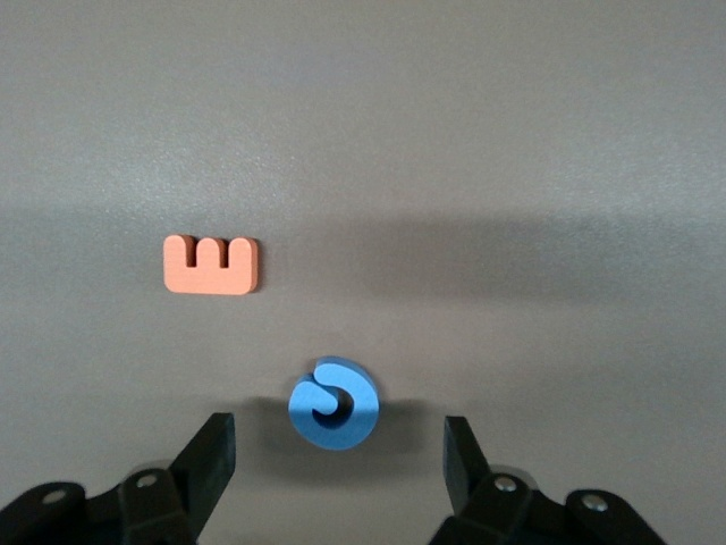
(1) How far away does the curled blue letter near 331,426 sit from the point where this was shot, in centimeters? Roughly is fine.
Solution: Roughly 16 cm.
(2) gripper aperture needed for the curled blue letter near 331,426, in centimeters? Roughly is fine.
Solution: About 3 cm.
